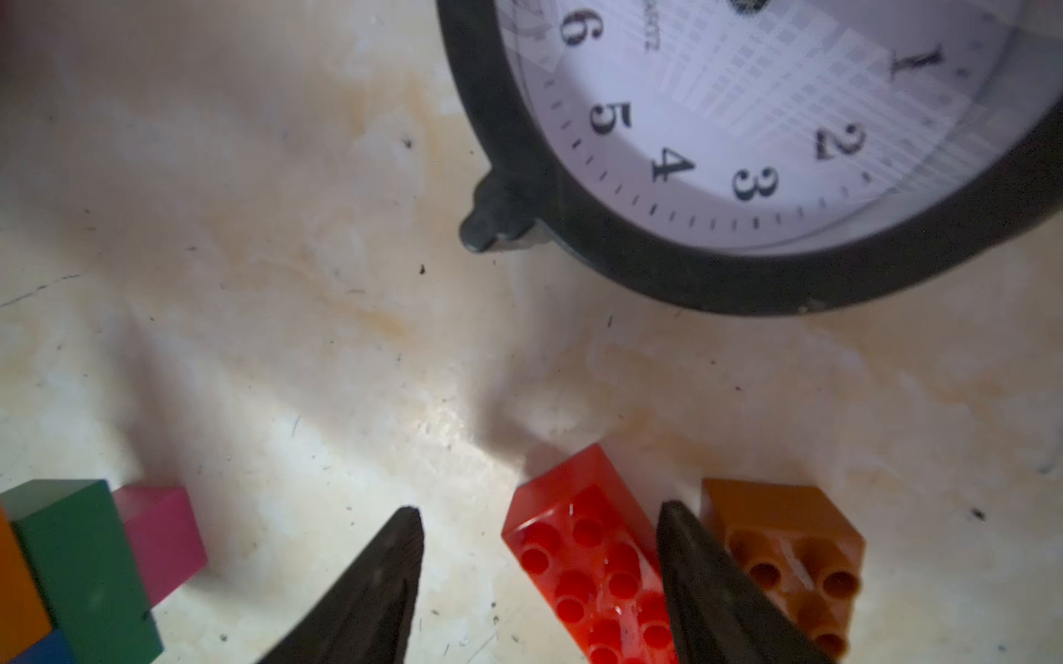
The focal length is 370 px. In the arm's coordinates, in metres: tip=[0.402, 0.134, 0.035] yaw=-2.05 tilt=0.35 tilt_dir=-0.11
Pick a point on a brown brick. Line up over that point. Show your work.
Brown brick: pixel (789, 546)
Spot straight below the gripper: (538, 526)
Offset right in the picture ≈ 0.061 m
Offset up in the picture ≈ 0.002 m
Picture right, in the arm's axes = (cos(yaw), sin(yaw)) = (cos(-2.05), sin(-2.05)) = (-0.461, -0.887)
Picture up, in the arm's axes = (-sin(yaw), cos(yaw)) = (0.887, -0.461)
Move = offset right * picture right + offset up * picture up = 0.061 * (-0.461, -0.887) + 0.002 * (0.887, -0.461) = (-0.026, -0.055) m
New position = tip + move = (0.402, 0.134) + (-0.026, -0.055) = (0.376, 0.079) m
Distance to move = sqrt((-0.026)^2 + (-0.055)^2) = 0.061 m
Already lined up (within 0.02 m)? 0.061 >= 0.02, so no
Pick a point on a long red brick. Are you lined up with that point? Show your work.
Long red brick: pixel (587, 558)
Spot straight below the gripper: (538, 526)
Offset right in the picture ≈ 0.013 m
Offset up in the picture ≈ -0.008 m
Picture right, in the arm's axes = (cos(yaw), sin(yaw)) = (cos(-2.05), sin(-2.05)) = (-0.461, -0.887)
Picture up, in the arm's axes = (-sin(yaw), cos(yaw)) = (0.887, -0.461)
Move = offset right * picture right + offset up * picture up = 0.013 * (-0.461, -0.887) + (-0.008) * (0.887, -0.461) = (-0.013, -0.008) m
New position = tip + move = (0.402, 0.134) + (-0.013, -0.008) = (0.389, 0.126) m
Distance to move = sqrt((-0.013)^2 + (-0.008)^2) = 0.015 m
Lined up (within 0.02 m)? 0.015 < 0.02, so yes
